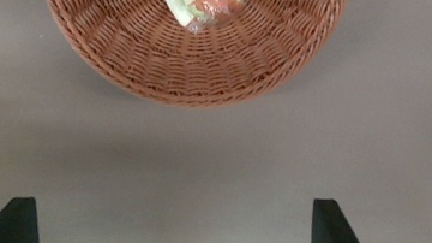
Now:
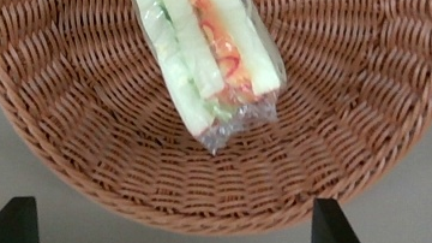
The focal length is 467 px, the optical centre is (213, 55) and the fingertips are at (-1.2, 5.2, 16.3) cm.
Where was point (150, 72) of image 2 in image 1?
[156, 5]
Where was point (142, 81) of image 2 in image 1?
[152, 12]
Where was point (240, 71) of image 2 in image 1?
out of view
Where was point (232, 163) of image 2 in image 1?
[217, 62]
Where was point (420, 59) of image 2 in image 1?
out of view
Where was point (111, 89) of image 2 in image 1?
[131, 20]
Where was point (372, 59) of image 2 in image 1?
out of view
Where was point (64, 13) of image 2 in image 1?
out of view
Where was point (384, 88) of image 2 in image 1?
out of view
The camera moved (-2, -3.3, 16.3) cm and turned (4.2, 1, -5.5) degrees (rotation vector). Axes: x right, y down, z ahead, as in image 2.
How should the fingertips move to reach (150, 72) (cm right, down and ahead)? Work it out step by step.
Match in image 1: (156, 5)
Lens distortion: small
Without the rotation = (156, 5) rotated by (-4.2, -1, 5.5) degrees = (151, 34)
Parallax in y = 34 - 72 = -38 px
Pixels from centre = 34 - 55 = -21 px
Depth = (focal length × move down - pixels from centre × move ahead) / parallax = (467 × (-3.3) - (-21) × 16.3) / (-38) = (-1541.1 - (-342.3)) / (-38) = -1198.8 / (-38) = 31.5 cm
Right of the camera = (x - centre x) × depth / focal length = (150 - 213) × 31.5 / 467 = -4.2 cm
Down from the camera = (y - centre y) × depth / focal length = (72 - 55) × 31.5 / 467 = 1.1 cm
Offset = (right, down, depth) - fingertips = (-4.2, 1.1, 31.5) - (-1.2, 5.2, 16.3) = (-3.0, -4.1, 15.2) cm
Between the fingers? no
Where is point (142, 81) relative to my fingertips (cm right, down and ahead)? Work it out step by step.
Match in image 1: (152, 12)
Lens distortion: small
Without the rotation = (152, 12) rotated by (-4.2, -1, 5.5) degrees = (147, 40)
Parallax in y = 40 - 81 = -41 px
Pixels from centre = 40 - 55 = -15 px
Depth = (focal length × move down - pixels from centre × move ahead) / parallax = (467 × (-3.3) - (-15) × 16.3) / (-41) = (-1541.1 - (-244.5)) / (-41) = -1296.6 / (-41) = 31.6 cm
Right of the camera = (x - centre x) × depth / focal length = (142 - 213) × 31.6 / 467 = -4.8 cm
Down from the camera = (y - centre y) × depth / focal length = (81 - 55) × 31.6 / 467 = 1.8 cm
Offset = (right, down, depth) - fingertips = (-4.8, 1.8, 31.6) - (-1.2, 5.2, 16.3) = (-3.6, -3.4, 15.3) cm
Between the fingers? no
